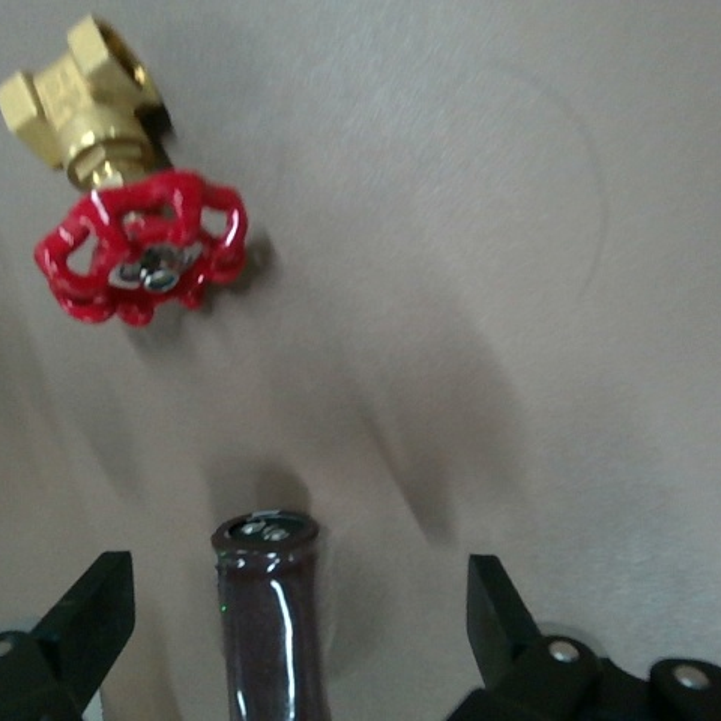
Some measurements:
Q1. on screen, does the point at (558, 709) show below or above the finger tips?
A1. below

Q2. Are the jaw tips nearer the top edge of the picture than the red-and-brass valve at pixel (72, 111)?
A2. no

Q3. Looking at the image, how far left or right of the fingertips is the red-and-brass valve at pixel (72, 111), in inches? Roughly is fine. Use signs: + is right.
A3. -2

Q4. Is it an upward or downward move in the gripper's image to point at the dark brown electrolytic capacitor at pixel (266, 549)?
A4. up

